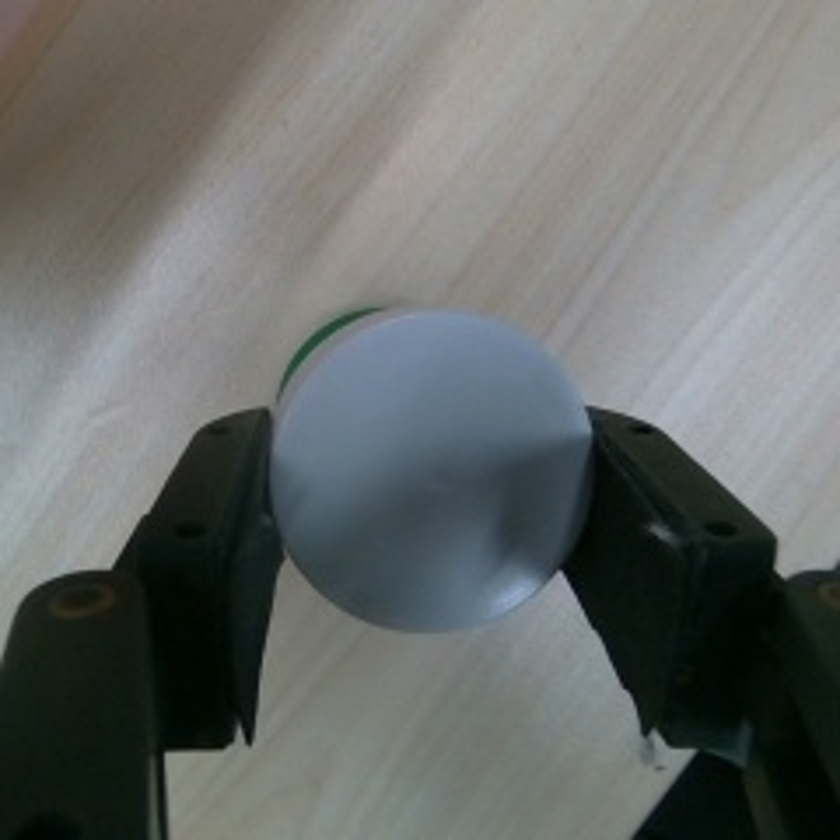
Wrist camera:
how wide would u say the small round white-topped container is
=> 0.039 m.
